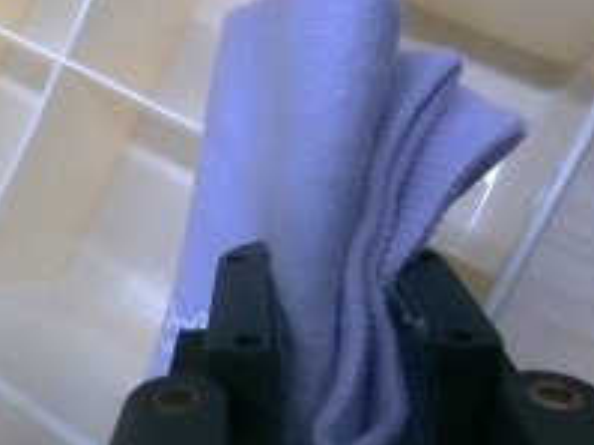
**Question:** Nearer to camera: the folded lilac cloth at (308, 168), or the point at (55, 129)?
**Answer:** The closer one is the folded lilac cloth at (308, 168).

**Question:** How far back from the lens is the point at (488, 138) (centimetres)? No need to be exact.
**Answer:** 10 cm, roughly.

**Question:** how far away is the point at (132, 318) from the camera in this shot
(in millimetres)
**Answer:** It's 201 mm away.

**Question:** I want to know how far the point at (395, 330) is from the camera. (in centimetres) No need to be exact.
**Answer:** Looks like 9 cm.

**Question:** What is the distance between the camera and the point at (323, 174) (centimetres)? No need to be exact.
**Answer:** Somewhere near 9 cm.

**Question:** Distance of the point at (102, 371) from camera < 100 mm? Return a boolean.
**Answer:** false

